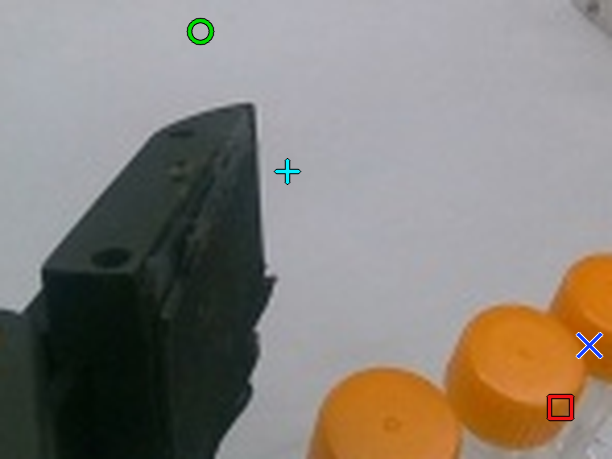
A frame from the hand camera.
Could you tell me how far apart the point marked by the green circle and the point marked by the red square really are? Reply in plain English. I get 30.3cm.
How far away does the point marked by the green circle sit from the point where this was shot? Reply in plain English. Looks like 40.3cm.
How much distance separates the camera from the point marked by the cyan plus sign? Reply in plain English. About 34.6cm.
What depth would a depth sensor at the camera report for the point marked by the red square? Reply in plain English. Close to 13.7cm.
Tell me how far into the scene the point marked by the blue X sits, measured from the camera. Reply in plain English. The point marked by the blue X sits about 14.8cm away.
